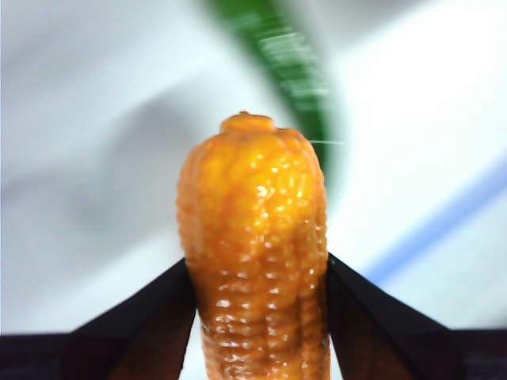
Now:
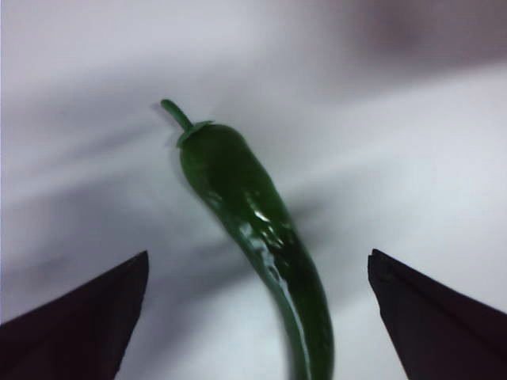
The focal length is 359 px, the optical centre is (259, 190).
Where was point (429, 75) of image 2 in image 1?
out of view
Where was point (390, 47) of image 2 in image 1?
out of view
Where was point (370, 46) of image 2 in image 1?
out of view
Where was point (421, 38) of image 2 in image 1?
out of view
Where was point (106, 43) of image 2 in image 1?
out of view
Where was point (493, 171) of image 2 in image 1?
out of view
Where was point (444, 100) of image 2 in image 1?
out of view
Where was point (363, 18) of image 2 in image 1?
out of view
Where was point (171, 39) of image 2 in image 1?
out of view
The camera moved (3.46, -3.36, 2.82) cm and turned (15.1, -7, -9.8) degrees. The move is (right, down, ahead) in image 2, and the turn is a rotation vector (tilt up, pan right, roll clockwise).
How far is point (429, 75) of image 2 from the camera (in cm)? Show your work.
Same point in image 1: out of view, so can't triangulate
Depth by eye ≈ 20.7 cm
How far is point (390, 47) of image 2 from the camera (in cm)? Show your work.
Same point in image 1: out of view, so can't triangulate
Depth by eye ≈ 20.4 cm
